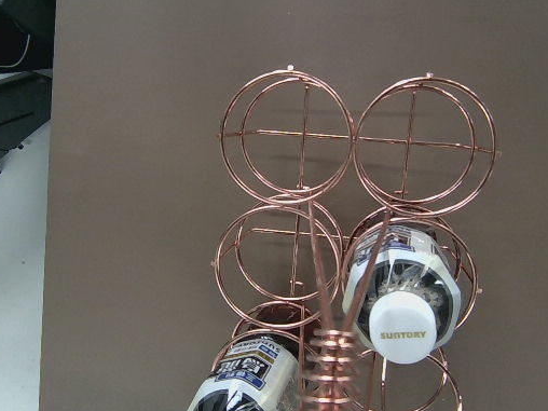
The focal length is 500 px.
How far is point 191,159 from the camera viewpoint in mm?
478

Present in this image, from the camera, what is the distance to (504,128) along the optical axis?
1.455 feet

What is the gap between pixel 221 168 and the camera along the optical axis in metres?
0.475

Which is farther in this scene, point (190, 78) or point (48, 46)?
point (48, 46)

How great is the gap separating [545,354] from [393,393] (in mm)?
141

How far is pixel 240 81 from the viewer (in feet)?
1.538

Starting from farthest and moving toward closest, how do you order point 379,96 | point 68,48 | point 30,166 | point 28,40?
point 30,166, point 28,40, point 68,48, point 379,96

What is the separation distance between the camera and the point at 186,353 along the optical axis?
0.489m

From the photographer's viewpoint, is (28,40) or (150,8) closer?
(150,8)

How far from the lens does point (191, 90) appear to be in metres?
0.474

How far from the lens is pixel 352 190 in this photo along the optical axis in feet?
1.515

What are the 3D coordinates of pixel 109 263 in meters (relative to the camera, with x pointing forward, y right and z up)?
(0.493, -0.161, -0.057)

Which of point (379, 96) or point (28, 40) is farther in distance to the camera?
point (28, 40)

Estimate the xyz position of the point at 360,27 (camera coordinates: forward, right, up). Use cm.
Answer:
(45.3, 7.8, 16.1)

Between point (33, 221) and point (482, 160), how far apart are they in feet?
1.648

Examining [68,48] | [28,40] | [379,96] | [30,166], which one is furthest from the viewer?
[30,166]

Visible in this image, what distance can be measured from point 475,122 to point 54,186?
40.2 cm

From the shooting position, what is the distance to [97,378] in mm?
501

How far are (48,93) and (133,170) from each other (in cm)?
12.6

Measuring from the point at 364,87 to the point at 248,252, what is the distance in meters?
0.186

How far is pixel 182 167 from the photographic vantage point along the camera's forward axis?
0.480 m

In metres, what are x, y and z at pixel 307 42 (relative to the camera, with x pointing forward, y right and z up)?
(0.460, 0.031, 0.149)

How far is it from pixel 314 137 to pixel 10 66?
13.64 inches
